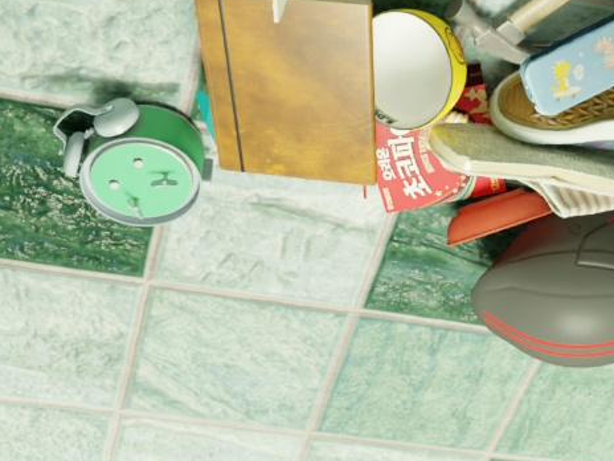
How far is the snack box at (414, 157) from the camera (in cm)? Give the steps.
Opposite edges: (470, 64), (496, 193)
Actual size ≈ 13.8 cm
Size in the image = √((496 − 470)² + (193 − 64)²) = 132 px
Focal length ≈ 1210 px
Distance = focal length × actual size ÷ size in the image = 1210 × 13.8 ÷ 132 = 126.5 cm
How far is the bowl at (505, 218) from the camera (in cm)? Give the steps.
Opposite edges: (446, 234), (546, 202)
Actual size ≈ 11.5 cm
Size in the image = √((546 − 446)² + (234 − 202)²) = 105 px
Distance = focal length × actual size ÷ size in the image = 1210 × 11.5 ÷ 105 = 132.5 cm
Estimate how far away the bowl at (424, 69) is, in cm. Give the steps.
Opposite edges: (419, 10), (419, 128)
Actual size ≈ 11.6 cm
Size in the image = 128 − 10 = 118 px
Distance = focal length × actual size ÷ size in the image = 1210 × 11.6 ÷ 118 = 118.9 cm
